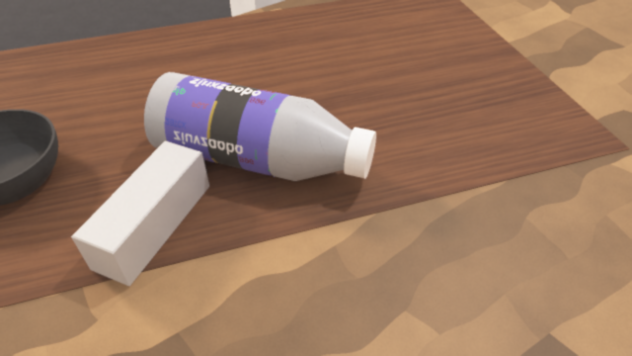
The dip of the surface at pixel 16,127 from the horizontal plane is 68 deg.
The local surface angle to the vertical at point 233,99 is 80 deg.
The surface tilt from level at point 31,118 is 81 deg.
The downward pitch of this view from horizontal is 46 deg.
